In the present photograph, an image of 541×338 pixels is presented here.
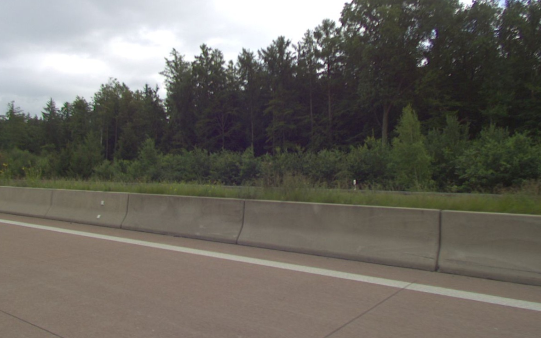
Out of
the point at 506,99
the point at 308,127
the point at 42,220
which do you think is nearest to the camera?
the point at 42,220

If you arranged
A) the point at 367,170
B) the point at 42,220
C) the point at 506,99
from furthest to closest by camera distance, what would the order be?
the point at 506,99, the point at 367,170, the point at 42,220

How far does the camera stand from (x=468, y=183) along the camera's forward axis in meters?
39.6

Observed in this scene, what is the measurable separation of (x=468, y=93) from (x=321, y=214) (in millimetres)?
60030

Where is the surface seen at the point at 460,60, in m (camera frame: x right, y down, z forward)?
(24.78, -13.85, 62.35)

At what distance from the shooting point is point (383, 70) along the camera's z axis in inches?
2498

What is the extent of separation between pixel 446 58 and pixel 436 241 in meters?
54.9

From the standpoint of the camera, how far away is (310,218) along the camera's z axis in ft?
25.5

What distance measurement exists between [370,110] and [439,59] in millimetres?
11022

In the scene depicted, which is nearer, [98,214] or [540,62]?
[98,214]

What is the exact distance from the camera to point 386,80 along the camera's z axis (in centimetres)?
6177

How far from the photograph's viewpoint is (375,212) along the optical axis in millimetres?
7150

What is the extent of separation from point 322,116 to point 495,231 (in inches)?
2852

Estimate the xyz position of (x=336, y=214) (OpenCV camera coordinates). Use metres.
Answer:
(1.05, 0.71, 7.51)

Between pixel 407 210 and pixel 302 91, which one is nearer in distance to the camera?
pixel 407 210

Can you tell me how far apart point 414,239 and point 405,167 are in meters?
36.0

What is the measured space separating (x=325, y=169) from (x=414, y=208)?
141ft

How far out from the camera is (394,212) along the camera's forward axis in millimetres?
7006

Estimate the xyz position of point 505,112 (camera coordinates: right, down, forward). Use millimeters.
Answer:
(27366, -6470, 56165)

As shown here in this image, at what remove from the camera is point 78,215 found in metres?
11.6

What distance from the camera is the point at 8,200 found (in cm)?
1405

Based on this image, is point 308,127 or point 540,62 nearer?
point 540,62

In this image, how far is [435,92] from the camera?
60.6 meters
